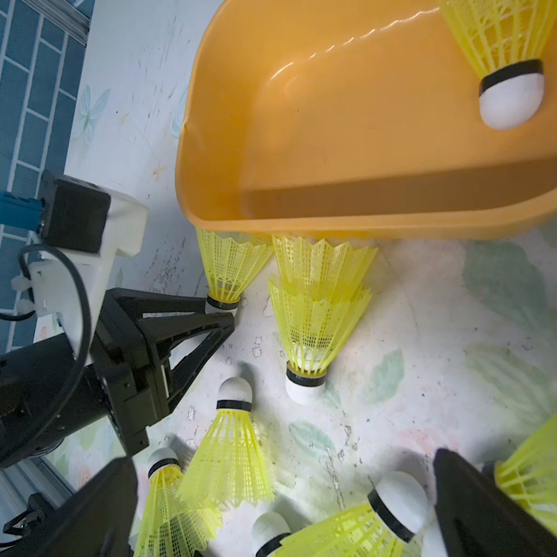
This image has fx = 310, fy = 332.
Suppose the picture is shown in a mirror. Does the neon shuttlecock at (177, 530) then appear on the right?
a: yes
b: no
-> a
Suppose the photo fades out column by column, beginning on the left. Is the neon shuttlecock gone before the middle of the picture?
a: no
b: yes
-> b
